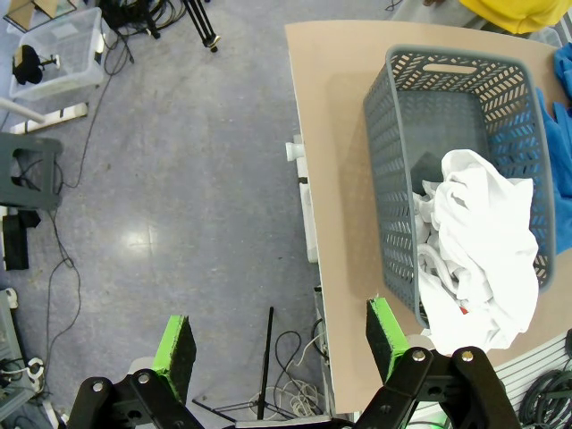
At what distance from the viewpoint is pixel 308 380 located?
1.33 metres

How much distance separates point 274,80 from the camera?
1288 mm

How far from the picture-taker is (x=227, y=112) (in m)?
1.28

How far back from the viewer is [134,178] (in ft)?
4.20

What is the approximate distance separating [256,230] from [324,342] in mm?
549

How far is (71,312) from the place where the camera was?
4.209 ft

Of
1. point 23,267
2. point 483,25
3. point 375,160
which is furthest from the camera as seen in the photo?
point 23,267

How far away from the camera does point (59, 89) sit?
1210 millimetres

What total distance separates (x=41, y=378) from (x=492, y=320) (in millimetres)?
2016

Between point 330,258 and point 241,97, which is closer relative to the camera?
point 330,258

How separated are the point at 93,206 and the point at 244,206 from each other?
2.284ft

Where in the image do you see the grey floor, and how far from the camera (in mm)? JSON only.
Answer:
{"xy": [180, 180], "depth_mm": 1287}

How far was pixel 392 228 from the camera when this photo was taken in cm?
36.9

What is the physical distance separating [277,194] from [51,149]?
1061mm

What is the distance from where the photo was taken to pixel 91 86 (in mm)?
1263

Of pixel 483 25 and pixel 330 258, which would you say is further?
pixel 483 25

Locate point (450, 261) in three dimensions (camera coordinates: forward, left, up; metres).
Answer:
(0.310, -0.176, -0.047)

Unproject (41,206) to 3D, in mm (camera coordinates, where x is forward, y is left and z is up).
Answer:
(1136, 1067, 43)
